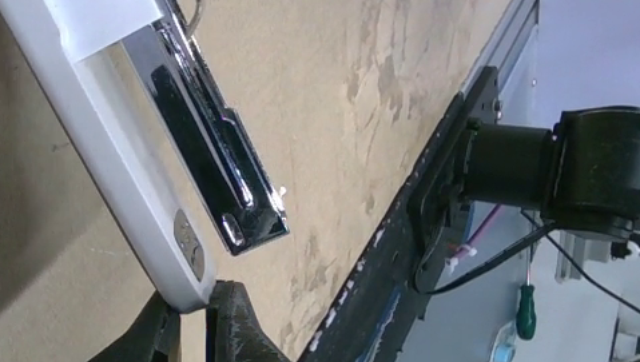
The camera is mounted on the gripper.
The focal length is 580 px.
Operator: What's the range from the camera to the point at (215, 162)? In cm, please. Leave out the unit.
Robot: 12.2
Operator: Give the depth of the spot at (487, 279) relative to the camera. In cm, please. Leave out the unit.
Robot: 68.3
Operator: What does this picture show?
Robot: A shiny dark metallic object and a white bar-shaped piece are seen close up over a worn tan surface, with black mounting hardware and a green-handled screwdriver off to the right.
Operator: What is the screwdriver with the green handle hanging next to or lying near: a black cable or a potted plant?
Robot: A black cable
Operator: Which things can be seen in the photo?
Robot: A white bar-shaped piece, a shiny dark metallic object, black gripper fingers, a worn tan surface, black mounting hardware, cables and a green-handled screwdriver are in view.
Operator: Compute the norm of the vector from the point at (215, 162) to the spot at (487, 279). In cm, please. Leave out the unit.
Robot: 61.0
